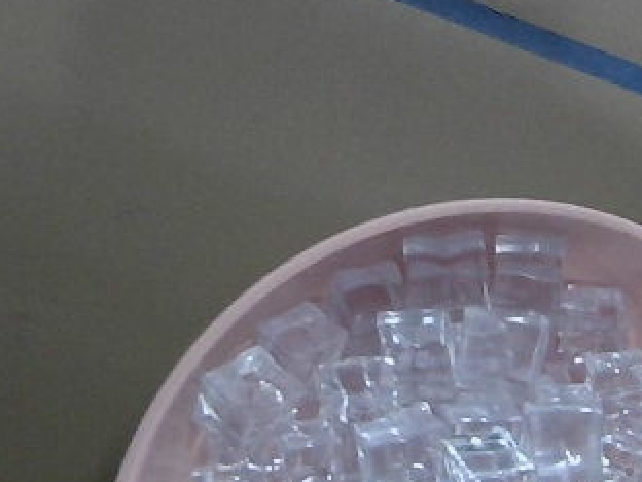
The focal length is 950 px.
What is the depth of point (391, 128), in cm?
34.2
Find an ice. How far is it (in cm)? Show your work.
Position in the image: (301, 336)
Edges: (277, 362), (325, 314)
Size in pixels = √((325 - 277)² + (362 - 314)²) = 68 px
Real size ≈ 2.1 cm
Distance from the camera = focal length · real size / size in pixels = 950 · 2.1 / 68 = 29.3 cm
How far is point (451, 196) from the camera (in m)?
0.34
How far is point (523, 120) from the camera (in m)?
0.35
